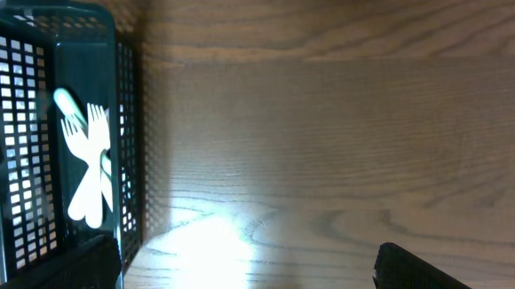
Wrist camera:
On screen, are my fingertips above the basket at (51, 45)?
No

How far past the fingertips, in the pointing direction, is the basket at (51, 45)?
28.3 centimetres

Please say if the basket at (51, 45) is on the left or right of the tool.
Left

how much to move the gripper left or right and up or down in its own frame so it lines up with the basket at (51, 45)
22.9 centimetres to the left; 5.1 centimetres up

